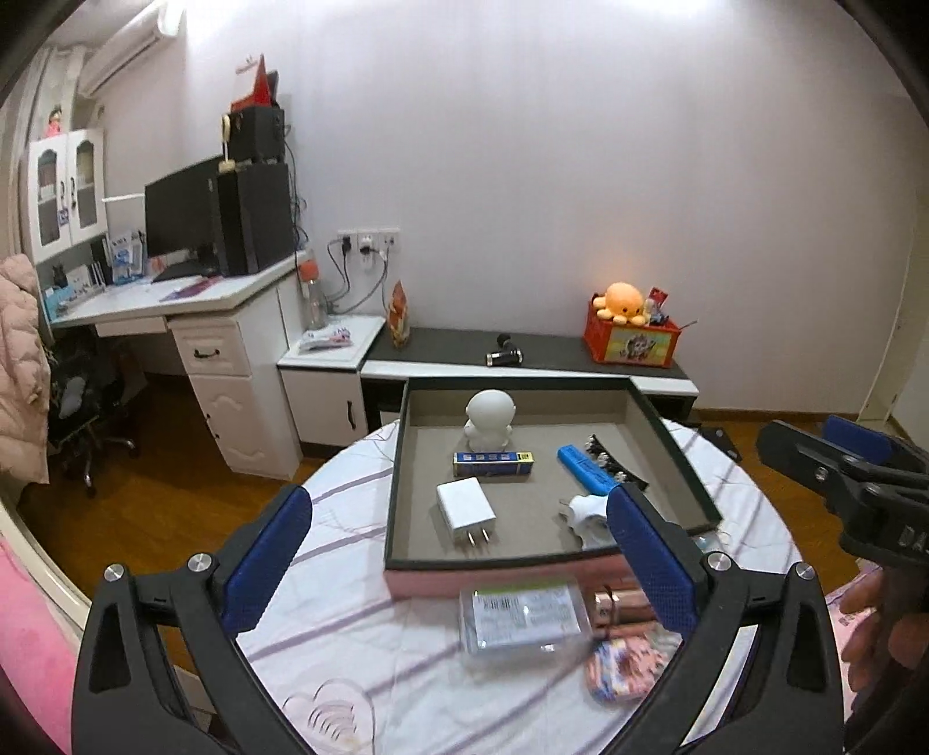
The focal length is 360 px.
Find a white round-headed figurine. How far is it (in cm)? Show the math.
Location: (492, 410)
Edges: (468, 419), (509, 423)
Apparent size = sqrt((509 - 468)^2 + (423 - 419)^2) = 41 px
Real size: about 4.2 cm
Distance = focal length * real size / apparent size = 360 * 4.2 / 41 = 36.9 cm
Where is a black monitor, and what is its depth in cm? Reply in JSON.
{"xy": [179, 216], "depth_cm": 101.4}
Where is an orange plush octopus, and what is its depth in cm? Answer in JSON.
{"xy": [624, 302], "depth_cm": 109.7}
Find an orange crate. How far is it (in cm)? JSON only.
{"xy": [653, 344], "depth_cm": 114.9}
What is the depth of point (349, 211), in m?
1.186
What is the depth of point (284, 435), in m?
1.175
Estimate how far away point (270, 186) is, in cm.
95.6
